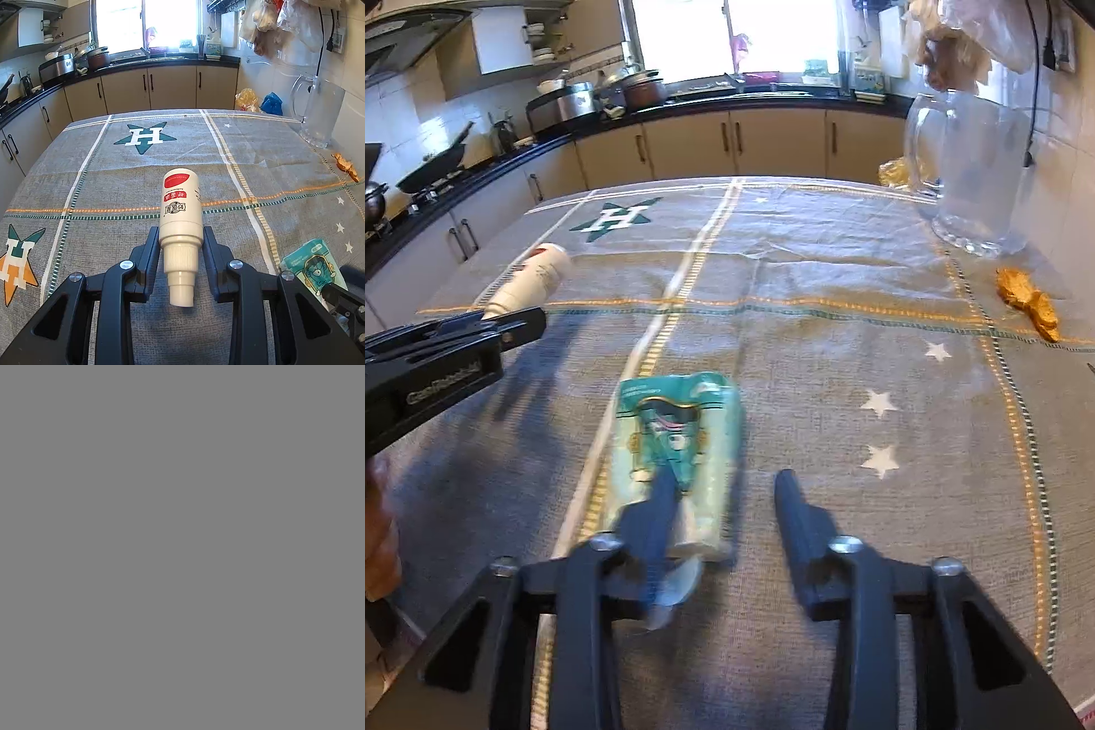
what is distance between the point at (571,177) and the teal cartoon-printed tissue packet @ (681,444) Around 161.9 cm, point to point.
How much depth separates the point at (958,353) from the point at (838,167)? 98.4 cm behind.
What depth would a depth sensor at the camera report for the teal cartoon-printed tissue packet @ (681,444)? I'd say 11.7 cm.
which is nearer, the point at (551,490) or the point at (837,304) Going with the point at (551,490).
So how far away from us is the point at (571,177) in this picture? 127.6 cm from the camera.
ok so the point at (980,335) and the point at (692,120), which one is further away from the camera in this shot It's the point at (692,120).
